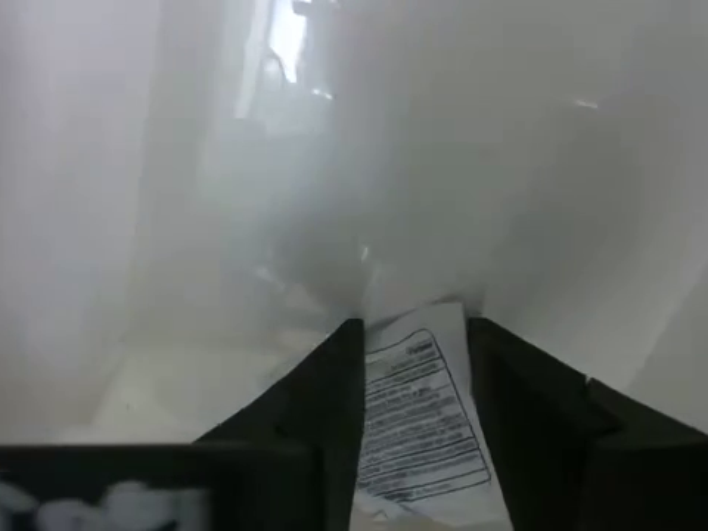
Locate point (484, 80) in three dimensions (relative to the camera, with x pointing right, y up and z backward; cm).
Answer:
(2.5, 3.5, -8.9)

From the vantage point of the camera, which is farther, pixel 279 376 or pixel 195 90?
pixel 279 376

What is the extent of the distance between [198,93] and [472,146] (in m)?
0.053

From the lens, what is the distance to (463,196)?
0.324 ft

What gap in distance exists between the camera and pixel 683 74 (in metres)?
0.088

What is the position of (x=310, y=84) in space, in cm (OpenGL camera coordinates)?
(-0.8, 3.3, -8.9)

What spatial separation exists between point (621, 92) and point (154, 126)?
8.9cm

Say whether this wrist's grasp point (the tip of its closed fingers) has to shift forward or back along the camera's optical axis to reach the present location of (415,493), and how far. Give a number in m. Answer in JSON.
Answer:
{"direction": "forward", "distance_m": 0.024}

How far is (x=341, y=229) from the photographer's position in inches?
4.01

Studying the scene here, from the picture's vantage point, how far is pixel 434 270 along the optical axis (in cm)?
10.6

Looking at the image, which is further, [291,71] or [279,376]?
[279,376]

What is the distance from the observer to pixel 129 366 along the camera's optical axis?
0.384 feet

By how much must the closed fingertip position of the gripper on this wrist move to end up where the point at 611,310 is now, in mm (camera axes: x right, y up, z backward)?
(44, 8, -2)

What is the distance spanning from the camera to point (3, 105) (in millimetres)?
91

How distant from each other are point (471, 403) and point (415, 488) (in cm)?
3.3

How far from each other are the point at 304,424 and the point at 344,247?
0.048 m

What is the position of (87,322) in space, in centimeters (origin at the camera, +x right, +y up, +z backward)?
(-6.0, -1.3, -11.2)

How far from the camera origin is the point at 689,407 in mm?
123

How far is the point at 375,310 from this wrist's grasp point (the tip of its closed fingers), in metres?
0.014

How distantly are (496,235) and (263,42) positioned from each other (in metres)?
0.060

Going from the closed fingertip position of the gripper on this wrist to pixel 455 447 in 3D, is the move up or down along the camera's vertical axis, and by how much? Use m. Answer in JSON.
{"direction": "down", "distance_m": 0.029}

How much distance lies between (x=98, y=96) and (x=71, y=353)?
0.061m

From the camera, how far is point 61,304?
110 millimetres

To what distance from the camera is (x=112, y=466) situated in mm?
36
